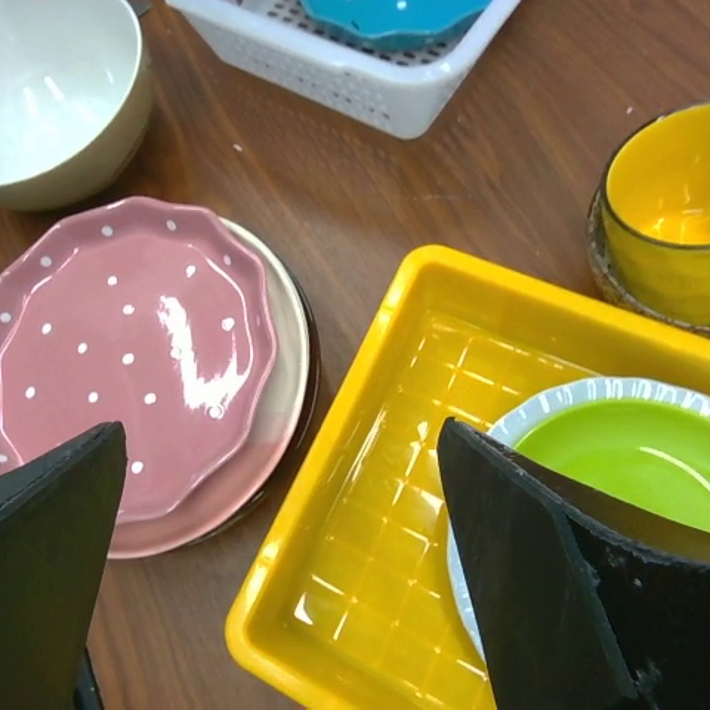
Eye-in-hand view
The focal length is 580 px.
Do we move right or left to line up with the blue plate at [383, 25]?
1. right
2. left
1
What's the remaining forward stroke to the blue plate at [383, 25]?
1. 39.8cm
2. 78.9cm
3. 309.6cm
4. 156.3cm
1
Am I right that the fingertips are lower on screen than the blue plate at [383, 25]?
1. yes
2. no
1
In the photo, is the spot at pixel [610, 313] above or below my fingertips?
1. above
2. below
1
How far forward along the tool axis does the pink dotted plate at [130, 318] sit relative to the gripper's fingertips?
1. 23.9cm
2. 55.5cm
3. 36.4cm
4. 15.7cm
4
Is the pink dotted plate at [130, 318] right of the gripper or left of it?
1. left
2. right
1
